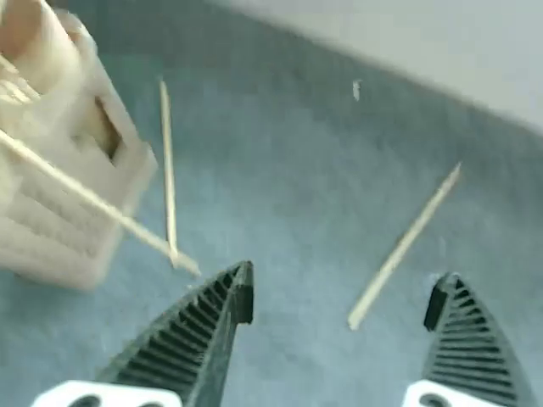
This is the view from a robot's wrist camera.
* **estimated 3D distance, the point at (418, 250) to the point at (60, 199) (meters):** 0.287
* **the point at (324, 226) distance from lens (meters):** 0.346
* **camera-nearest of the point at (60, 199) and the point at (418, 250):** point at (60, 199)
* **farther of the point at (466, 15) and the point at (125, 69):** point at (125, 69)
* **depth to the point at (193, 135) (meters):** 0.373
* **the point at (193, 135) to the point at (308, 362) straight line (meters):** 0.231
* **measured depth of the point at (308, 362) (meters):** 0.303
